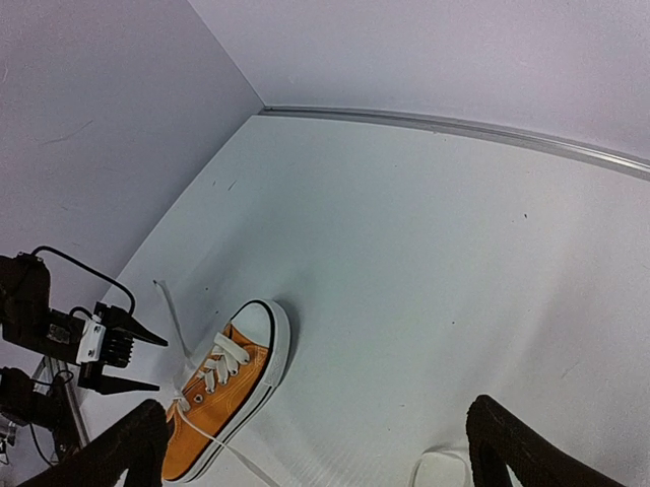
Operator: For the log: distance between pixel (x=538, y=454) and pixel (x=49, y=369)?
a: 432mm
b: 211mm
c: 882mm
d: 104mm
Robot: c
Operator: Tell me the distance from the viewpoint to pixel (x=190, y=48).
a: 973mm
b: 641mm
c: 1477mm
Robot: b
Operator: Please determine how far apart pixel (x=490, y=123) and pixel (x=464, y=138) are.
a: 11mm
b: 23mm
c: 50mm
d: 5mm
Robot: c
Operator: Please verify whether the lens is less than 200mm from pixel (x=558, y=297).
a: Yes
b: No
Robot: b
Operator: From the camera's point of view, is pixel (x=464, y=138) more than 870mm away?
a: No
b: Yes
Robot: a
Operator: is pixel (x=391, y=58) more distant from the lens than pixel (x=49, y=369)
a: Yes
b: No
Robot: b
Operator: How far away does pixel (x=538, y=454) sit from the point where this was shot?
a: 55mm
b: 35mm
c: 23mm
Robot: a
